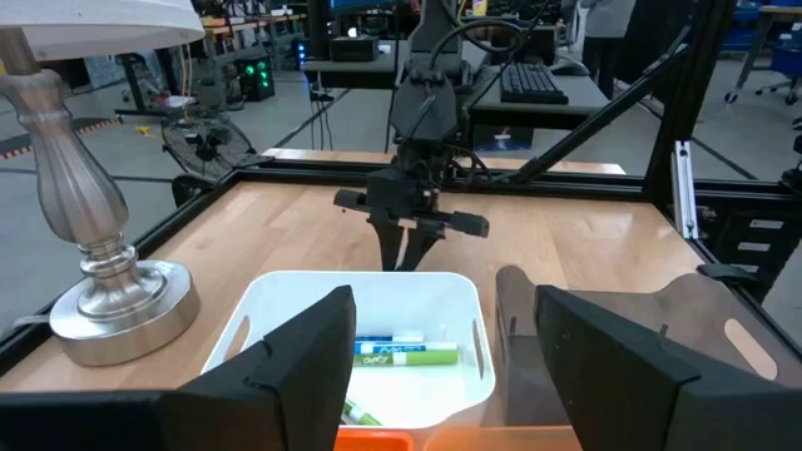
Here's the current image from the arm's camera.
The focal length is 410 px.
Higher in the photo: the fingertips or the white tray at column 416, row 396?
The fingertips
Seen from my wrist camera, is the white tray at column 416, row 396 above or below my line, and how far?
Down 0.193 metres
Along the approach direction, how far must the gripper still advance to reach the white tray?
Approximately 0.175 metres
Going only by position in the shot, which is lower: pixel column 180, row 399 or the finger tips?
Pixel column 180, row 399
